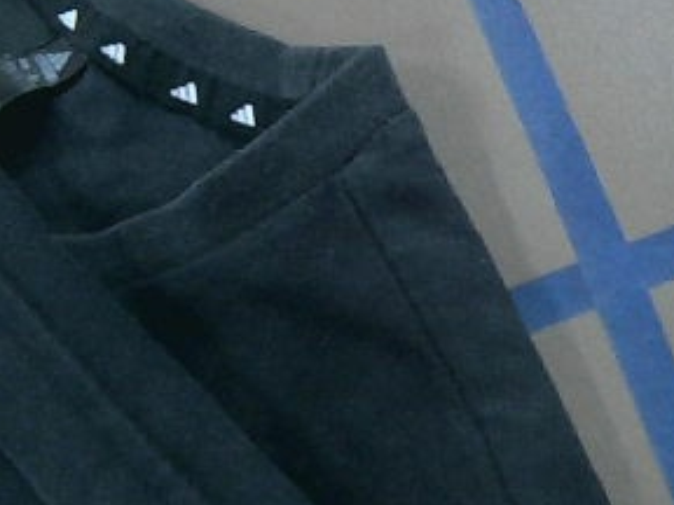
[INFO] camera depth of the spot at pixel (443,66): 226 mm
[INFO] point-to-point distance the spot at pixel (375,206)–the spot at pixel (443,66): 42 mm
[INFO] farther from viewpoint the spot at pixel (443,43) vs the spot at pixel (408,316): the spot at pixel (443,43)
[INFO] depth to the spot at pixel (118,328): 215 mm
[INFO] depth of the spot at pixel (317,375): 202 mm
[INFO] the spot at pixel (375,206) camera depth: 202 mm
